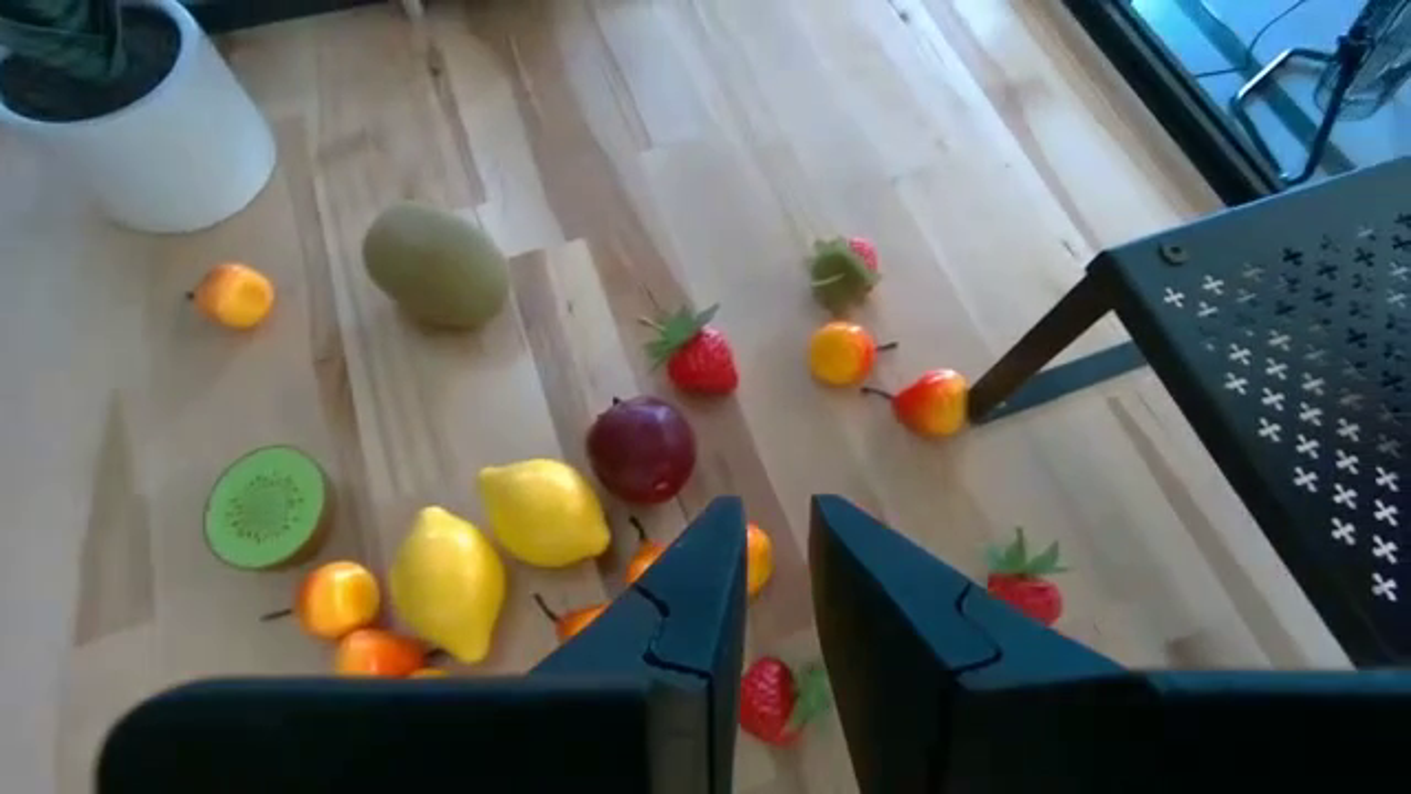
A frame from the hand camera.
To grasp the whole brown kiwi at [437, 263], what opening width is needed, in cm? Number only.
6.9
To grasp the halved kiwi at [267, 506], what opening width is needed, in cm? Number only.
4.8
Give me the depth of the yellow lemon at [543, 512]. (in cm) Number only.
29.1
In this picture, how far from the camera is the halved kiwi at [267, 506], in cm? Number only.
29.0
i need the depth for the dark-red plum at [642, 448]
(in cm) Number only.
30.0
